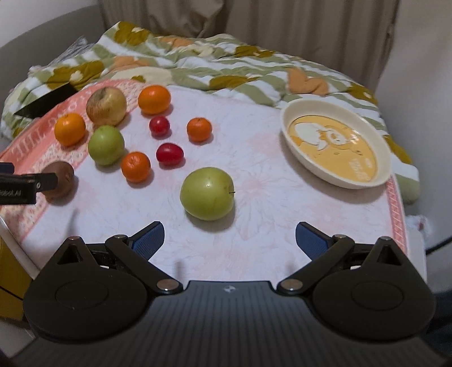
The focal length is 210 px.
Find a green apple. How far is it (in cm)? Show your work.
Position in the image: (208, 189)
Endpoints: (180, 193), (234, 193)
Size in the image = 234 - 180 = 54 px
True size ≈ 5.3 cm
Distance from the camera = focal length × true size / size in the image = 210 × 5.3 / 54 = 20.6 cm
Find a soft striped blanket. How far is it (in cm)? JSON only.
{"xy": [220, 65], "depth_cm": 90.3}
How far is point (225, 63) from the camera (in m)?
0.927
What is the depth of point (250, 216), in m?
0.226
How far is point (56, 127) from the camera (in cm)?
25.0
